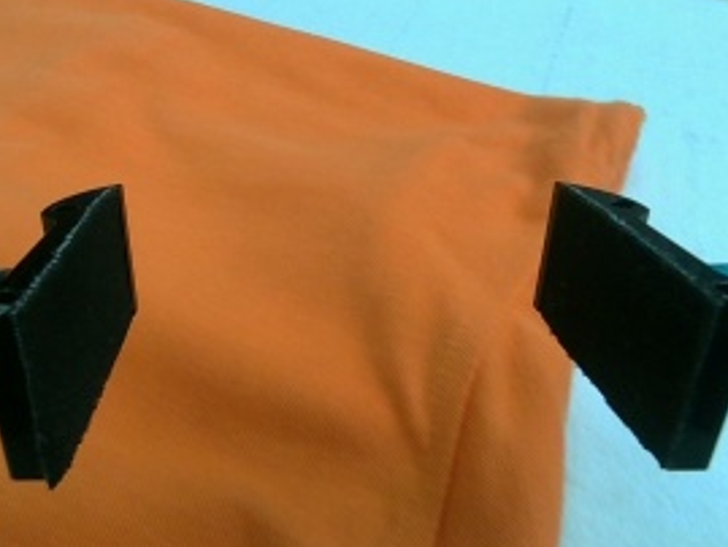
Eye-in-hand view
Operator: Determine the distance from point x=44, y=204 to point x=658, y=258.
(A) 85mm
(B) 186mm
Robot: B
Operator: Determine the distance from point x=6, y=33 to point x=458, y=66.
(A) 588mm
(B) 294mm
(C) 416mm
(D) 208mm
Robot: D
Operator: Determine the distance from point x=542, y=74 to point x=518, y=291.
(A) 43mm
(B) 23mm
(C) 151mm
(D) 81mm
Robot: C
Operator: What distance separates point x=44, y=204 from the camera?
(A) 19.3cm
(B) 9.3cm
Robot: A
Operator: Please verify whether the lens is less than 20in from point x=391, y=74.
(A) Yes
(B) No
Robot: A
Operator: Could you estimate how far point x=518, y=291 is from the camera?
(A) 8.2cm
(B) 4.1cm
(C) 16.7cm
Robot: C
